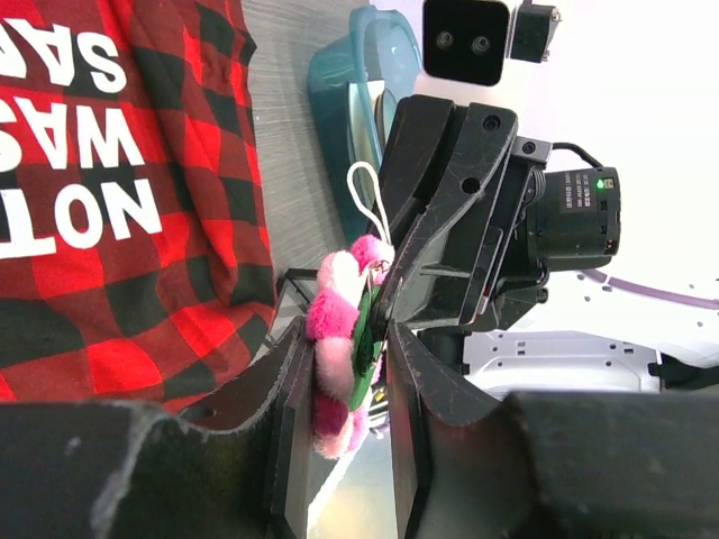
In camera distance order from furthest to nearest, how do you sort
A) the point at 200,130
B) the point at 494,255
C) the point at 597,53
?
the point at 597,53
the point at 200,130
the point at 494,255

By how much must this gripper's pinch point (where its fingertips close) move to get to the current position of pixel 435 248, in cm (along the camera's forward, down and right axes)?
(4.1, -2.8, 3.5)

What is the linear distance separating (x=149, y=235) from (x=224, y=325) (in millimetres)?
85

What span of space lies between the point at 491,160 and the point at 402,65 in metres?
0.522

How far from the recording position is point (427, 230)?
174 mm

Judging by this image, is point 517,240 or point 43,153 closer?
point 43,153

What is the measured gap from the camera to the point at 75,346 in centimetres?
24.2

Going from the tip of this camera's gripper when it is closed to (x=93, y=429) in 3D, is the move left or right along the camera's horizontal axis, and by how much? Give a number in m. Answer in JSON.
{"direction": "left", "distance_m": 0.016}

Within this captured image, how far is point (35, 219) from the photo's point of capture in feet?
0.778

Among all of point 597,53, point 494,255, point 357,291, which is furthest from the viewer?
point 597,53

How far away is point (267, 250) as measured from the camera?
386 millimetres

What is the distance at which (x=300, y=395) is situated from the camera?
9.1 cm

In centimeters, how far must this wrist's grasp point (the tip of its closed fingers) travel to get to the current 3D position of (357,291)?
2.3

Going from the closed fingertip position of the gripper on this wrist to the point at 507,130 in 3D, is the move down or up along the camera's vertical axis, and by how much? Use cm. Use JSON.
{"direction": "up", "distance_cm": 8.1}

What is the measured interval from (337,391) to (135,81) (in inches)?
11.21

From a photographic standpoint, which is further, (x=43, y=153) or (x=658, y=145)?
(x=658, y=145)

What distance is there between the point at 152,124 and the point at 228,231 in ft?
0.307

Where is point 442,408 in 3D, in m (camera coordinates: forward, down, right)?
(0.072, 0.022, 0.013)

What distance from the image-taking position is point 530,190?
0.271m

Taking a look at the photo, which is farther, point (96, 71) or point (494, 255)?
point (96, 71)

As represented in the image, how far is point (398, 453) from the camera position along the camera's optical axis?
0.100 metres

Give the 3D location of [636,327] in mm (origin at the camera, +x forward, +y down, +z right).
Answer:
(418, 53, 264)

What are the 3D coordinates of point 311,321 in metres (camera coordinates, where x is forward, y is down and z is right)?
(0.122, 0.014, -0.013)

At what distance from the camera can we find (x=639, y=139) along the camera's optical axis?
26.37 inches

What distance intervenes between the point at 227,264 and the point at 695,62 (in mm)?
699

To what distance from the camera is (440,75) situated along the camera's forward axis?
23.0cm

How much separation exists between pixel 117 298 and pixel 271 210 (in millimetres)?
191
